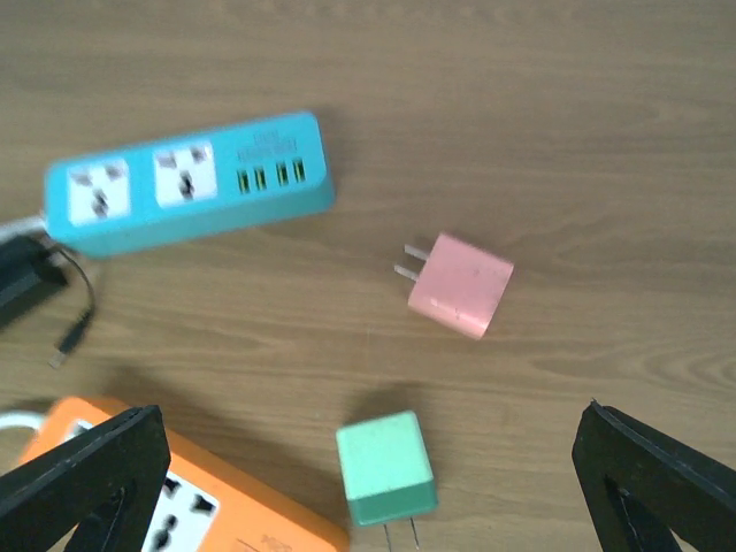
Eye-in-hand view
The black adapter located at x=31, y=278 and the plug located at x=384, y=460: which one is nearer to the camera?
plug

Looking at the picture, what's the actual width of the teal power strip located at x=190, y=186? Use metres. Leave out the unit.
0.057

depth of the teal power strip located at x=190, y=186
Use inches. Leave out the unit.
9.7

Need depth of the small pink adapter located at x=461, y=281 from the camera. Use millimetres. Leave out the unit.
228

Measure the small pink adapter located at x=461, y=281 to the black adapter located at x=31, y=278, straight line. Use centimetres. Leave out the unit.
23.3

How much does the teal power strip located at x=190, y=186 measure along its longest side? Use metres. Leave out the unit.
0.158

